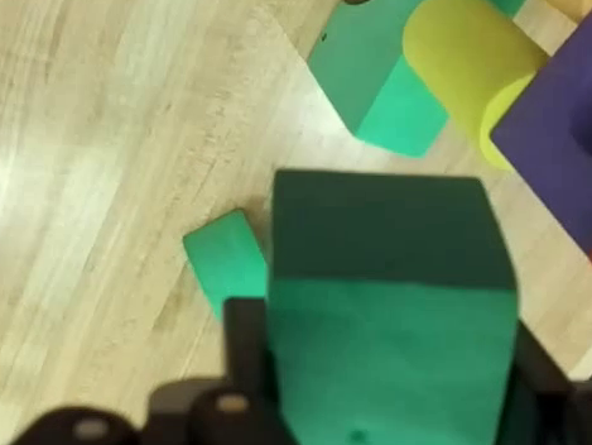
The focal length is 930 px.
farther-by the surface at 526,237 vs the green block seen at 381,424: 411 mm
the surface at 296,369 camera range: 150 mm
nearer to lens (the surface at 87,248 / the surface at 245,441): the surface at 245,441
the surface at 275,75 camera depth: 459 mm
